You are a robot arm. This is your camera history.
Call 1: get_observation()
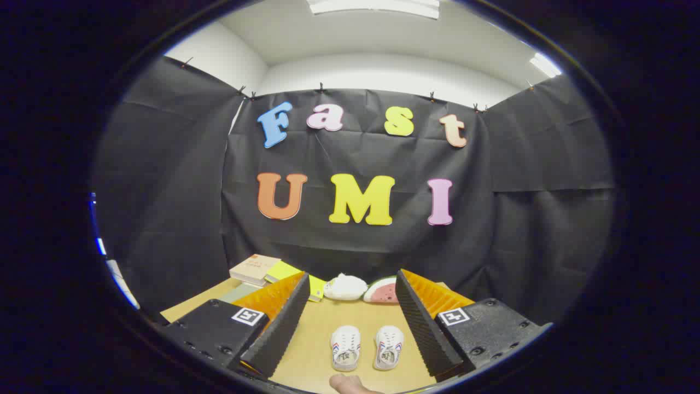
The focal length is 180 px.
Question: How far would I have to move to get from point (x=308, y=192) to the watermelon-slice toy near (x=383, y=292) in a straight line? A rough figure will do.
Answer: 68 cm.

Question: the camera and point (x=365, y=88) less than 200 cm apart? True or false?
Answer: True.

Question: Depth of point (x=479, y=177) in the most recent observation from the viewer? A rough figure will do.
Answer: 91 cm.

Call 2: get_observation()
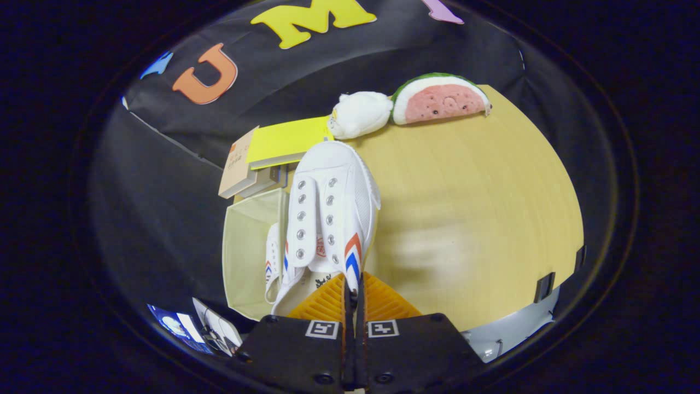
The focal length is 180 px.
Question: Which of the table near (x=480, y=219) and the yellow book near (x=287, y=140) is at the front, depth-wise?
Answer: The table.

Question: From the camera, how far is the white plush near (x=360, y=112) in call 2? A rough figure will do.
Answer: 38 cm.

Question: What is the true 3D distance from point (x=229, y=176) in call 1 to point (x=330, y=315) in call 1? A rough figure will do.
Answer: 105 cm.

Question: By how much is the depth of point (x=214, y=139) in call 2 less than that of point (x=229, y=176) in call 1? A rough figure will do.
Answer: 32 cm.

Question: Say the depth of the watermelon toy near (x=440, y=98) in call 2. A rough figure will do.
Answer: 31 cm.

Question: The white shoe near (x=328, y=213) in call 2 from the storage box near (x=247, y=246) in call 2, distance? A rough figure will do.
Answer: 33 cm.

